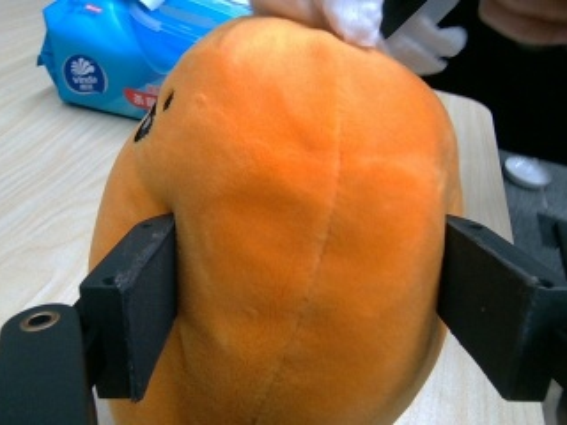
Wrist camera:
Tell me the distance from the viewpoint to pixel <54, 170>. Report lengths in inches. 9.4
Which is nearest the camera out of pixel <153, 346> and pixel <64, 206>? pixel <153, 346>
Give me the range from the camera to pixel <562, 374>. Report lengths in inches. 2.4
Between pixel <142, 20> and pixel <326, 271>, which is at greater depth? pixel <142, 20>
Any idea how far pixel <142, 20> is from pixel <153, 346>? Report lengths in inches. 10.1
